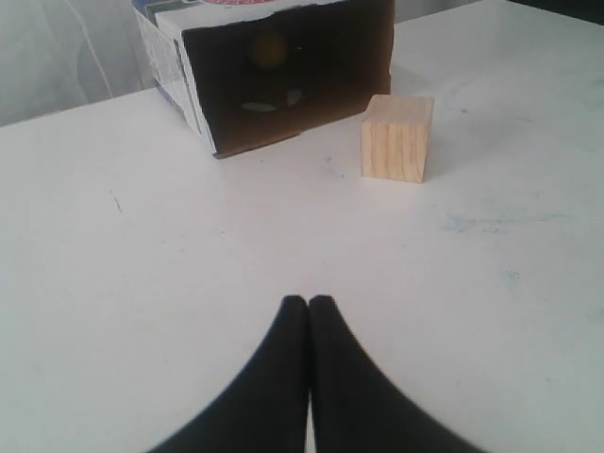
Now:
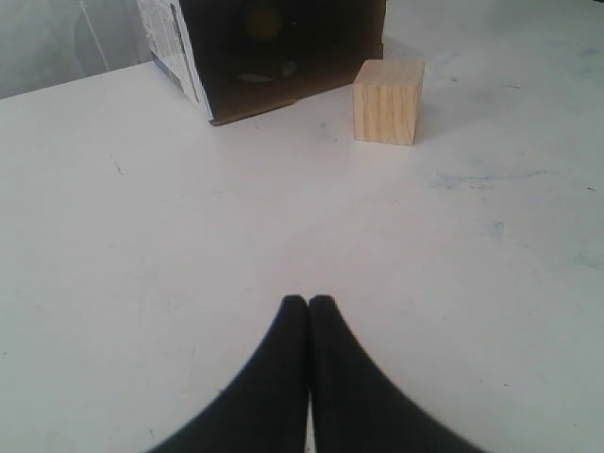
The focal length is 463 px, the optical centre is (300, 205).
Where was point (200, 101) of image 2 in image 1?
[203, 133]
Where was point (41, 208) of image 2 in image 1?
[37, 248]
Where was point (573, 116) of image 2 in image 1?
[588, 153]
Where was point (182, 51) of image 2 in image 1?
[185, 82]
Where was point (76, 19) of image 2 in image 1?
[79, 45]
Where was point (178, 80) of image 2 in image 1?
[181, 110]
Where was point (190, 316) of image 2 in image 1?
[187, 377]
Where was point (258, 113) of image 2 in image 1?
[262, 145]
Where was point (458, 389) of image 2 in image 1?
out of view
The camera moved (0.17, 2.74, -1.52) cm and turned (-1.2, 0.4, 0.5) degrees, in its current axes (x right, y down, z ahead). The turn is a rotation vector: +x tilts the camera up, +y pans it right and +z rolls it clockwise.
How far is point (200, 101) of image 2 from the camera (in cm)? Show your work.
Match in image 1: (203, 133)
Lens distortion: small
With the camera's turn undone = (203, 133) rotated by (1.2, -0.4, -0.5) degrees = (199, 124)
Disparity in y = 124 - 101 = 23 px
Pixels from centre = 124 - 205 = -81 px
Depth = (focal length × move down - pixels from centre × move ahead) / disparity = (463 × 2.74 - (-81) × (-1.52)) / 23 = (1268.62 - 123.12) / 23 = 1145.5 / 23 = 49.8 cm
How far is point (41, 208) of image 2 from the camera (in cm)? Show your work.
Match in image 1: (37, 248)
Lens distortion: small
With the camera's turn undone = (37, 248) rotated by (1.2, -0.4, -0.5) degrees = (34, 241)
Disparity in y = 241 - 208 = 33 px
Pixels from centre = 241 - 205 = 36 px
Depth = (focal length × move down - pixels from centre × move ahead) / disparity = (463 × 2.74 - 36 × (-1.52)) / 33 = (1268.62 - (-54.72)) / 33 = 1323.34 / 33 = 40.1 cm
